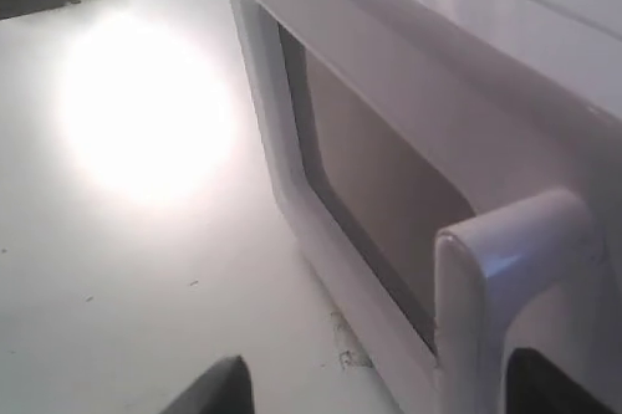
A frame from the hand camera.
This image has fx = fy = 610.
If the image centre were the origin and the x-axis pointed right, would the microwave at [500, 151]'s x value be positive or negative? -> positive
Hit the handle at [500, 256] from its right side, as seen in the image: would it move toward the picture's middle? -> yes
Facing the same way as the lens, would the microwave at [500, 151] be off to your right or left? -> right
